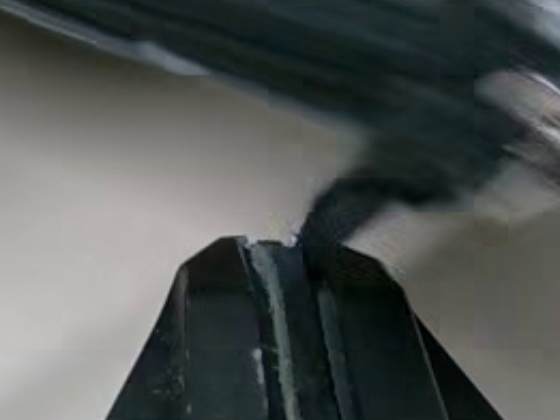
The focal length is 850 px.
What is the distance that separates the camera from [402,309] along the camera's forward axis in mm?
76

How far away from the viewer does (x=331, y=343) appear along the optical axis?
0.233 ft

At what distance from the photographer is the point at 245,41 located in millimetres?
99

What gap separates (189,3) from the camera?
0.100 m

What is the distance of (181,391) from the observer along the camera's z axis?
65mm
